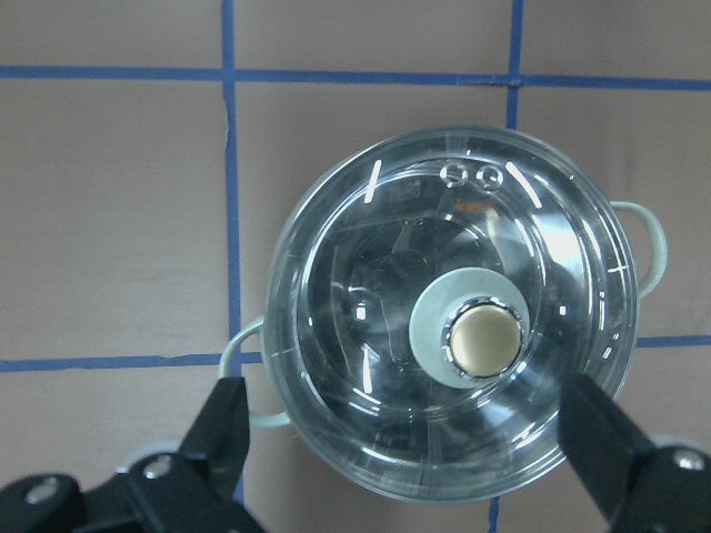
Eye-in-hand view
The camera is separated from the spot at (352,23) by 43 cm.
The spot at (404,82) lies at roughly 44 cm from the camera.
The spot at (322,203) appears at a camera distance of 31 cm.
